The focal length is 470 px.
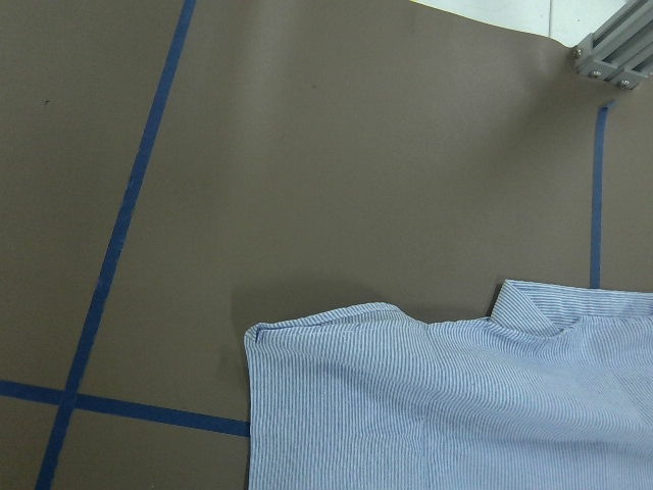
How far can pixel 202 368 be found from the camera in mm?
344

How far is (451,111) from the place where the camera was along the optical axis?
430 mm

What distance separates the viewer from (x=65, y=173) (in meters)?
0.357

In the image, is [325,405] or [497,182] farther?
[497,182]

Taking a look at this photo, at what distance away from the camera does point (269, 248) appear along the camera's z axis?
37.3cm

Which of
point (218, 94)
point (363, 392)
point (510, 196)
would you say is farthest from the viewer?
point (510, 196)

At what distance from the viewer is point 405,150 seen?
0.413 m

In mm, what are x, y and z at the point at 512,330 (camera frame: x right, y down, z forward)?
(152, 67, 388)

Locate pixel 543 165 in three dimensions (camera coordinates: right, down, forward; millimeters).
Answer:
(198, -75, 435)

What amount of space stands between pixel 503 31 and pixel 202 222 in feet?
1.123

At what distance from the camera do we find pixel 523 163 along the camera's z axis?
43.1 cm

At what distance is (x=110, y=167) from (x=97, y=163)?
0.010m

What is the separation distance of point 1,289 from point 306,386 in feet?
0.741

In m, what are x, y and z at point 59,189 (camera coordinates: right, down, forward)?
(-0.199, -0.044, 0.354)

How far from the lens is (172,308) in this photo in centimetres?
34.9

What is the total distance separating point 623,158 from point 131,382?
474 millimetres

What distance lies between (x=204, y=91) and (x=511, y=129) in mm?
276

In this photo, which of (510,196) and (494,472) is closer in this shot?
(494,472)

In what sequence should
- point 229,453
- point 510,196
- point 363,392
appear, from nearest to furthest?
point 229,453, point 363,392, point 510,196

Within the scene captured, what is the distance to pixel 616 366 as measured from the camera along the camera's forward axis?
40.0 cm

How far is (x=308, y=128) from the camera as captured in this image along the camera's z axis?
0.401m

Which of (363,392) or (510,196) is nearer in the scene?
(363,392)

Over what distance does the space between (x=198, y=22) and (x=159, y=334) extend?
262 mm
